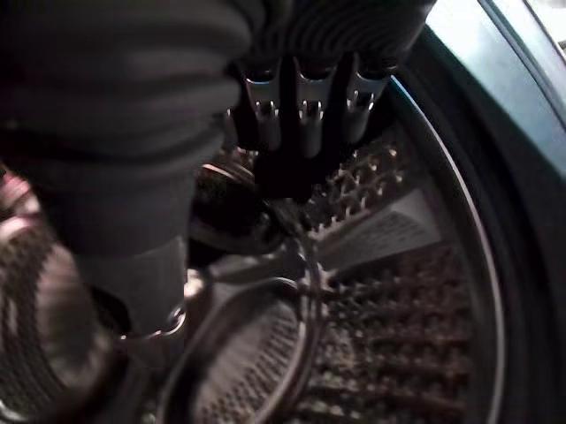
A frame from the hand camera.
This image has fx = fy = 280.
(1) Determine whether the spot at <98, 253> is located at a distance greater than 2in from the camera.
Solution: yes
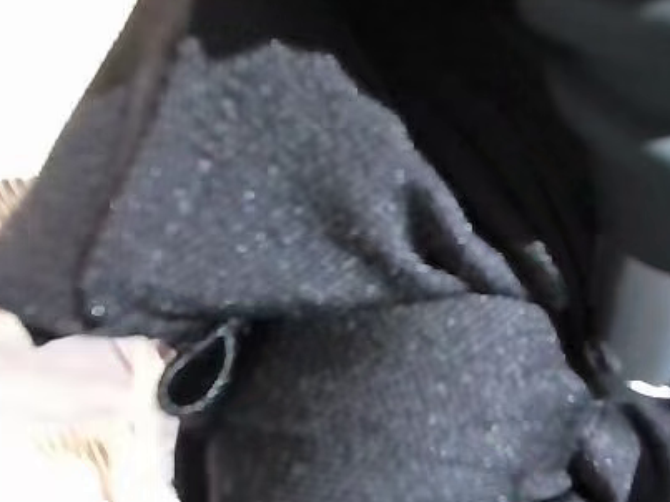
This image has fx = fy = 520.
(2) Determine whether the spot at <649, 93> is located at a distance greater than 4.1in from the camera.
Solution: no
